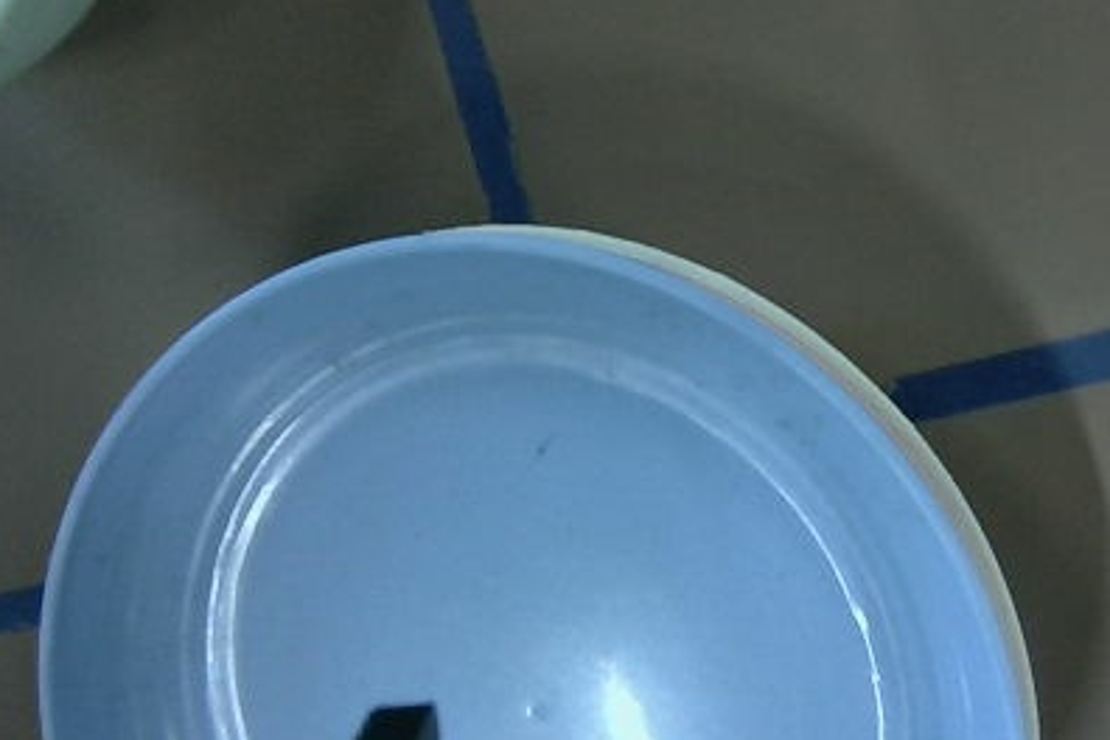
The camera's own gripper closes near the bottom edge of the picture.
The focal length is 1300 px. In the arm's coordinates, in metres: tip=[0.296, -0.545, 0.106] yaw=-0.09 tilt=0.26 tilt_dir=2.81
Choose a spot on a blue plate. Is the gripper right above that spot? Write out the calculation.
Blue plate: pixel (539, 483)
Spot straight below the gripper: (910, 548)
Gap right in the picture ≈ -0.081 m
Gap up in the picture ≈ 0.005 m
Picture right, in the arm's axes = (cos(yaw), sin(yaw)) = (cos(-0.09), sin(-0.09)) = (0.996, -0.090)
Picture up, in the arm's axes = (-sin(yaw), cos(yaw)) = (0.090, 0.996)
Move = gap right * picture right + gap up * picture up = -0.081 * (0.996, -0.090) + 0.005 * (0.090, 0.996) = (-0.080, 0.012) m
New position = tip + move = (0.296, -0.545) + (-0.080, 0.012) = (0.216, -0.533) m
Length of the move = sqrt((-0.080)^2 + 0.012^2) = 0.081 m
Lined up (within 0.02 m)? 0.081 >= 0.02, so no
